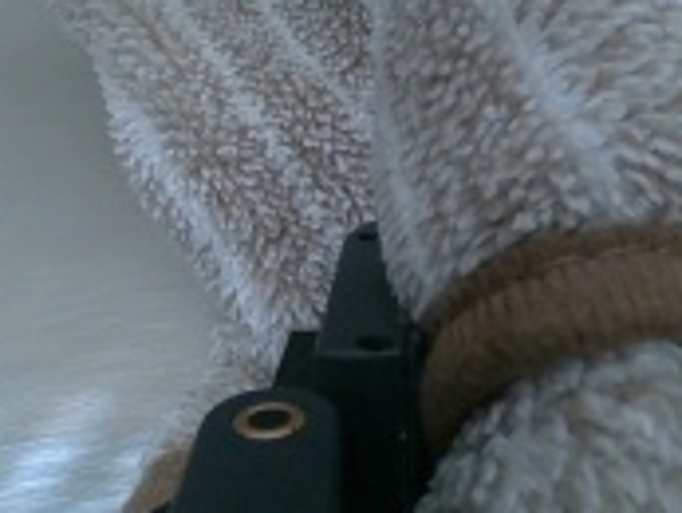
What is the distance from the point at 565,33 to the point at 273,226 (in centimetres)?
4.7

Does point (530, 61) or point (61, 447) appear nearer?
point (530, 61)

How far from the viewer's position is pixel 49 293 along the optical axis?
0.133 m

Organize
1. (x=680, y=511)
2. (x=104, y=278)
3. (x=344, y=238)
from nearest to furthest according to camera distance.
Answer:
(x=680, y=511) < (x=344, y=238) < (x=104, y=278)

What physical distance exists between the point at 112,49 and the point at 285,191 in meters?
0.045

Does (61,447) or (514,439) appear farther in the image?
(61,447)

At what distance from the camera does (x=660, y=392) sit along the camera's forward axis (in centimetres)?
7.0

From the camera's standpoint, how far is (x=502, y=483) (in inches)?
2.75

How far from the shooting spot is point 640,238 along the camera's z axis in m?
0.075

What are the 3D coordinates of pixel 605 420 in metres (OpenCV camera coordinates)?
(0.022, 0.014, 0.069)

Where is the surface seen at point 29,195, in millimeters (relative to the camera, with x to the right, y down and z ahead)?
(-49, -10, 143)

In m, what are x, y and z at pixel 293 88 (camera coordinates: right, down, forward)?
(-0.007, -0.025, 0.127)

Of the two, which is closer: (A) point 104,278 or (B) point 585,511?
(B) point 585,511

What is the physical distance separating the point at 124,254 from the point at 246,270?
2.6 cm

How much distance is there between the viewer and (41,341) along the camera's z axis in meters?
0.129

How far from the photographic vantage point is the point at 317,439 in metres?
0.072

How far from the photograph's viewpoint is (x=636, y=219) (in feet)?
0.250

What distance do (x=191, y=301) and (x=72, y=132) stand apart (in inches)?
1.96

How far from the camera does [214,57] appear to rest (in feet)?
0.441

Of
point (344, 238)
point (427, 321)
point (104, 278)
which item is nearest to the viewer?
point (427, 321)

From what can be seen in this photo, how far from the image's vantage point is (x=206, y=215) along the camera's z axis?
11.6 cm

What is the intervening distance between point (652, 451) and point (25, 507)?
0.275 ft

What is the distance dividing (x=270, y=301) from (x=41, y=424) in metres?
0.040
